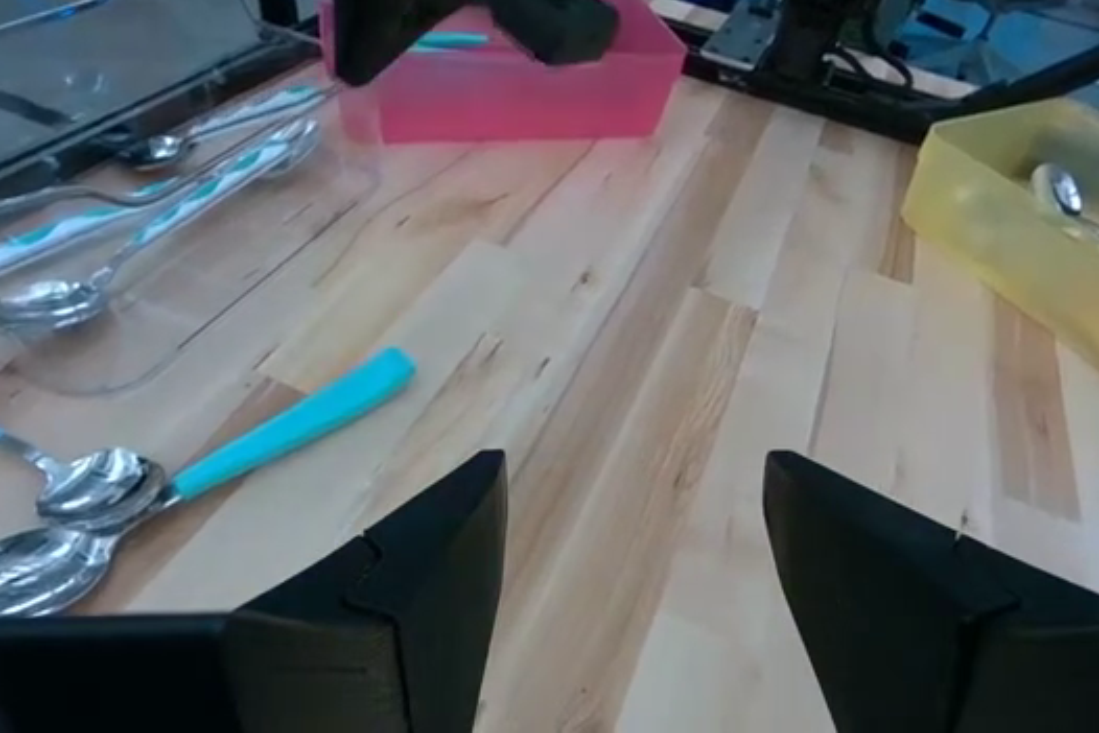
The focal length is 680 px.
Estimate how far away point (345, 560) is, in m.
0.069
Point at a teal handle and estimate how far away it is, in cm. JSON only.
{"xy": [375, 381], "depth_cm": 31.1}
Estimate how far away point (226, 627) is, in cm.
3.6
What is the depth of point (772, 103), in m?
0.602
